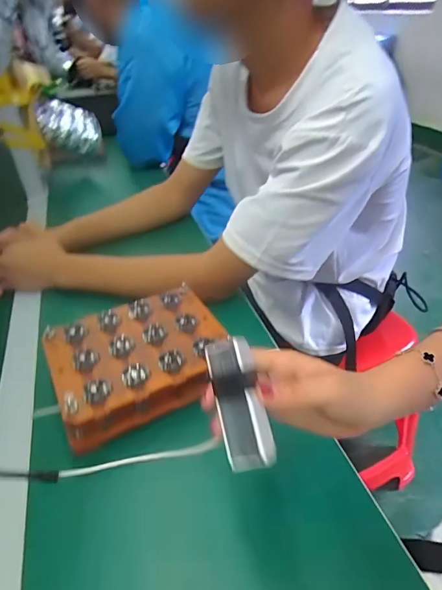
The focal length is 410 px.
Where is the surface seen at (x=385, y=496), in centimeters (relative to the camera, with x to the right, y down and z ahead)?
(42.9, 52.8, 106.5)

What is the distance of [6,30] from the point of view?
77.3cm

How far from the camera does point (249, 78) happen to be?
0.59m

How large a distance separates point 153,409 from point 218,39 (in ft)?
2.33

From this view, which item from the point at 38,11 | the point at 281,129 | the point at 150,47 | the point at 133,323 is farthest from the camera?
the point at 38,11

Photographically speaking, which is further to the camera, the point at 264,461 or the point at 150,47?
the point at 150,47

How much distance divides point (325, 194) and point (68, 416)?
0.36 m

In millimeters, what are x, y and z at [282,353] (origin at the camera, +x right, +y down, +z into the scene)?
(47, 45, 311)

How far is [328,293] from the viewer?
0.69m

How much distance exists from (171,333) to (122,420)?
0.11 meters

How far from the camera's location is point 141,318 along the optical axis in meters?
0.50

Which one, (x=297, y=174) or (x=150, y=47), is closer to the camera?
(x=297, y=174)

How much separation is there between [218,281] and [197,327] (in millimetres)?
145

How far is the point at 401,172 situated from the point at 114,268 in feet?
1.41

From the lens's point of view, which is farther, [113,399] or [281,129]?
[281,129]

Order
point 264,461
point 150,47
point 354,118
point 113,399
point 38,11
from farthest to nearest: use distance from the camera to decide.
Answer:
point 38,11 → point 150,47 → point 354,118 → point 113,399 → point 264,461

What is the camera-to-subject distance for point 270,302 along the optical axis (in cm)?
72.9

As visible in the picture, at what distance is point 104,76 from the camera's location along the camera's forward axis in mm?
1846

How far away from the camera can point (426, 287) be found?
1802 millimetres

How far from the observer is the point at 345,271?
0.67 meters

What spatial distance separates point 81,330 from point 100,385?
0.10m

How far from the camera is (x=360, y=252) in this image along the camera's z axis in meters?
0.66

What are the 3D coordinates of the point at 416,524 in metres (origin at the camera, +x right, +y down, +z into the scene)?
(0.487, 0.571, 1.016)
